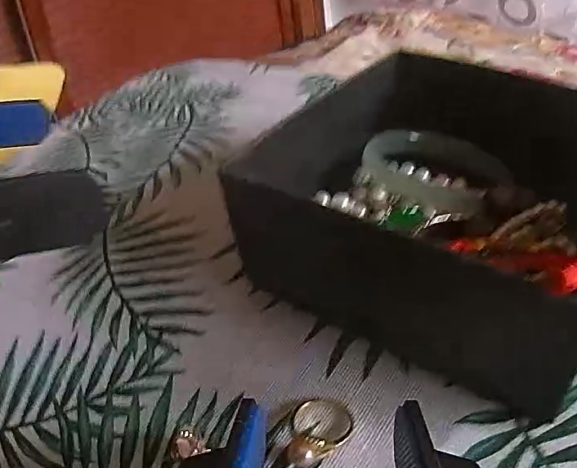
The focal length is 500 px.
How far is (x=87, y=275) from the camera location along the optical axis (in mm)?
228

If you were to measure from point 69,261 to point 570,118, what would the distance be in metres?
0.246

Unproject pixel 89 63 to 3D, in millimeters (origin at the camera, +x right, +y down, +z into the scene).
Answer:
(-390, -340, 895)

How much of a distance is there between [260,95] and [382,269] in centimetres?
24.6

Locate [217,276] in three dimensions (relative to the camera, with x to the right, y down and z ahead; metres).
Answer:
(-0.030, 0.018, 0.212)

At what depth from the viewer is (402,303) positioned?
0.144 meters

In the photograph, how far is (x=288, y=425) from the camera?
152 millimetres

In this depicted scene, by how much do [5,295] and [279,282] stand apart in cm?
14.9

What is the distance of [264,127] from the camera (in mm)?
311

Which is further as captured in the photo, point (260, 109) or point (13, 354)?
point (260, 109)

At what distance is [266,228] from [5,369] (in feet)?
0.434

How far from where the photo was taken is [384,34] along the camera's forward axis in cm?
118.2

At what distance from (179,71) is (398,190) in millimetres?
305

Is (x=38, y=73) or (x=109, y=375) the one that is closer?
(x=109, y=375)

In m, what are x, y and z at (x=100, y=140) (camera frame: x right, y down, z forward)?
(-0.137, -0.070, 0.346)

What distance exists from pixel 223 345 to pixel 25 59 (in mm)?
859

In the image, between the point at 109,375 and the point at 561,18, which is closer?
the point at 109,375

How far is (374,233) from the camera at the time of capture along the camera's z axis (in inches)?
5.28

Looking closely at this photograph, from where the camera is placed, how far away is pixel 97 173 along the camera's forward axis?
1.004 ft

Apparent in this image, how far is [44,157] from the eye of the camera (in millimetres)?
348

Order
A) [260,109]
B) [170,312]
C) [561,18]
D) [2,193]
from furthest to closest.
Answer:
[561,18], [260,109], [170,312], [2,193]

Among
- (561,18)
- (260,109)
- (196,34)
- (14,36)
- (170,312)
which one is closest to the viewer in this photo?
(170,312)

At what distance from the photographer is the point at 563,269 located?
10.4 cm
